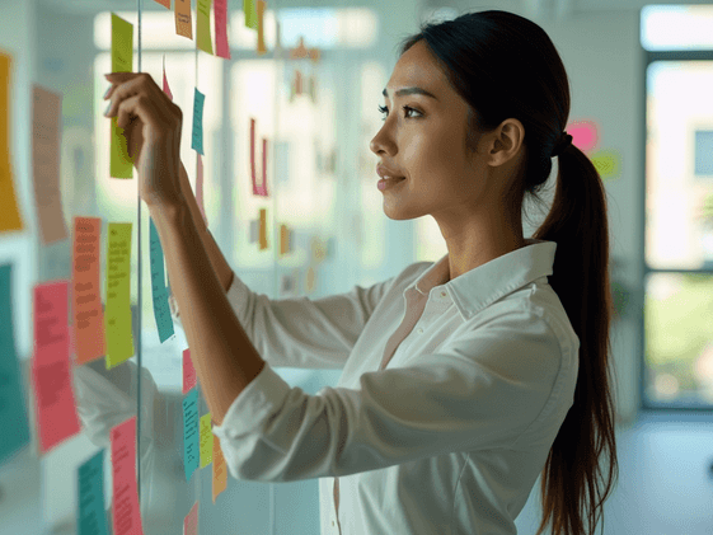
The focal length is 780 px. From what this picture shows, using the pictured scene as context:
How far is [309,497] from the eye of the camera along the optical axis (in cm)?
229

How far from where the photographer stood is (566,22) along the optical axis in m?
6.11

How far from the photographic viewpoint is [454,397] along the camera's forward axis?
83 cm

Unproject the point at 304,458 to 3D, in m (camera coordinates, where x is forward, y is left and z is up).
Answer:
(0.75, 0.05, -0.18)

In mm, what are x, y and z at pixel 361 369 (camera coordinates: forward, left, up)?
(1277, -8, -166)

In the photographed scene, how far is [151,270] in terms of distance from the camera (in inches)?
37.6

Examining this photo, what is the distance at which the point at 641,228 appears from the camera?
20.5 ft

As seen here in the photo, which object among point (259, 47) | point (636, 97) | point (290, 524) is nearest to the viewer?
point (259, 47)

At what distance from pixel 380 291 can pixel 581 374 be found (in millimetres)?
394

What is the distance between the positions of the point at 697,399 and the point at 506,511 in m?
6.02

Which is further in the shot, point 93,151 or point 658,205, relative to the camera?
point 658,205

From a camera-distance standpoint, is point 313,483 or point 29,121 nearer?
point 29,121

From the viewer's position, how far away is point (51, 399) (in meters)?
0.66

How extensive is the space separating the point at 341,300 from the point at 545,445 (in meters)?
0.51

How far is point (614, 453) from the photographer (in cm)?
125

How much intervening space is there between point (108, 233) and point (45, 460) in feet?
0.81

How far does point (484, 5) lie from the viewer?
239 inches

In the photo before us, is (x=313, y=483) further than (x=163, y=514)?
Yes

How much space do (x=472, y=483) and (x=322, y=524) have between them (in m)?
0.34

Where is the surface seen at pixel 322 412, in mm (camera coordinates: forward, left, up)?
(765, 34, -142)

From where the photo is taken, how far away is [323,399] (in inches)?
30.6

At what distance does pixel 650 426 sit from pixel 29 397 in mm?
6166

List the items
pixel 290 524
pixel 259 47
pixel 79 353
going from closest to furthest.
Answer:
pixel 79 353
pixel 259 47
pixel 290 524
